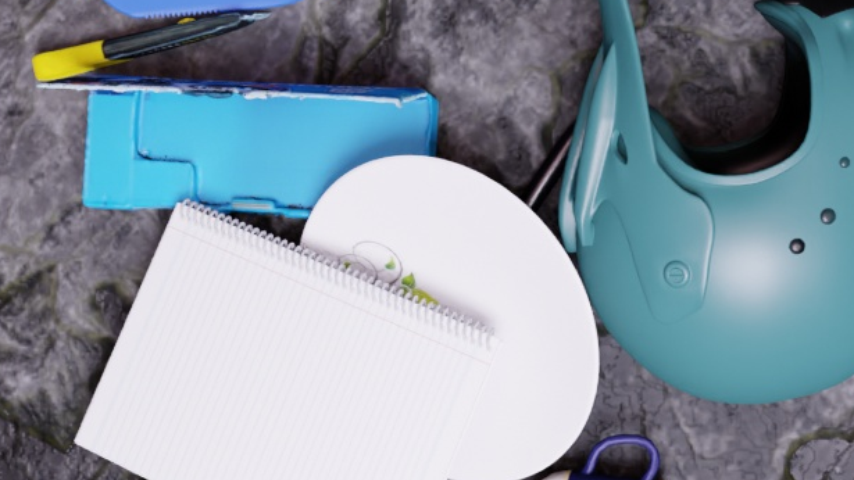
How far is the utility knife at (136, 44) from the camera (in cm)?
89.6
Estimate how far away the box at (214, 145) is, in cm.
84.2
